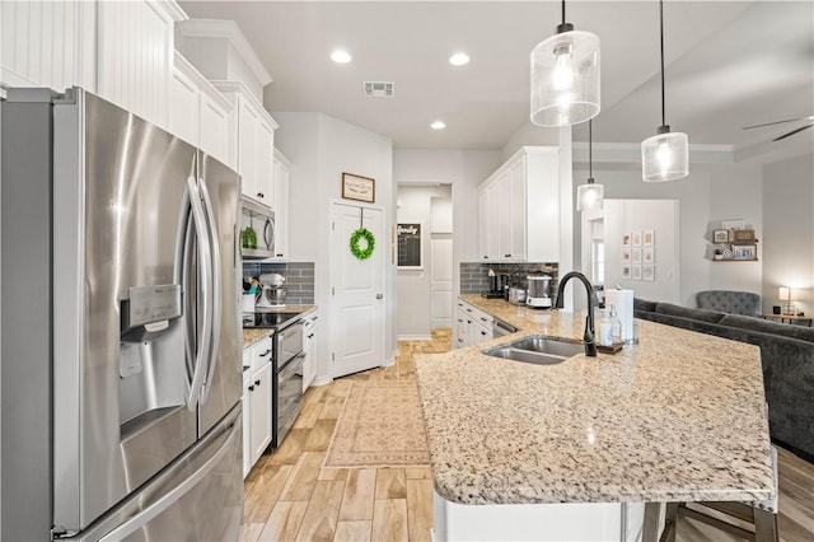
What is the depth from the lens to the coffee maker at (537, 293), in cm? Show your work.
Opposite edges: (539, 273), (539, 308)
Physical span across the line of sight ≈ 33.7 cm
Apparent span = 308 - 273 = 35 px
Focal length ≈ 390 px
Depth = focal length * physical span / apparent span = 390 * 33.7 / 35 = 375.5 cm
